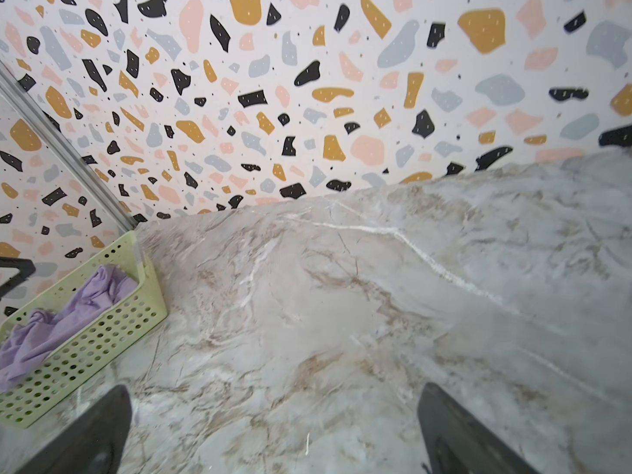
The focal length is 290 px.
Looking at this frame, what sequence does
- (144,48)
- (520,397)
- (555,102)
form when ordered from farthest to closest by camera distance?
(144,48)
(555,102)
(520,397)

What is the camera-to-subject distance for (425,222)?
45.4cm

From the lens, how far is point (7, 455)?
37.6 cm

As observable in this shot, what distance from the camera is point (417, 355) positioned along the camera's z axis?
0.33 metres

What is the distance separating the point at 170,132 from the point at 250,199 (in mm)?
215

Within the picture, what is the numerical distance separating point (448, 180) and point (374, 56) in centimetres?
21.3

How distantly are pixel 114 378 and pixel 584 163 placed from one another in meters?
0.73

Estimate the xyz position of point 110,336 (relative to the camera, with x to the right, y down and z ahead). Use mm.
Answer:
(-326, 148, 422)

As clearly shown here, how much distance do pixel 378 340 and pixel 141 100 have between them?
0.59 meters

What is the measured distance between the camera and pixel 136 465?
31.9 cm

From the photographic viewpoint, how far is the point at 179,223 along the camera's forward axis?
694 mm

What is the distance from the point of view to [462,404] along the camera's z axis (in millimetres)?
286

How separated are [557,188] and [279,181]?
1.422 ft

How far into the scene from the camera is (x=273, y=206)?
1.998ft

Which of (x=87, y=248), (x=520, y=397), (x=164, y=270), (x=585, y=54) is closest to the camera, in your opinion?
(x=520, y=397)

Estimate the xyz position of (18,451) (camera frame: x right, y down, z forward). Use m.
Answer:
(-0.436, 0.295, 0.374)

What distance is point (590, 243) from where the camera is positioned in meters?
0.36

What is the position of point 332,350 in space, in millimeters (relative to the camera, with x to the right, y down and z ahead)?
(17, 126, 353)

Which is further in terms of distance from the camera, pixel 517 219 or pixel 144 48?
pixel 144 48

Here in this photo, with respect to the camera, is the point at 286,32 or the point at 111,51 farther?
the point at 111,51

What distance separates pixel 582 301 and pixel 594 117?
268 mm

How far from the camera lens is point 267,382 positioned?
1.135ft

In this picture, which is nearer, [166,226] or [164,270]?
[164,270]
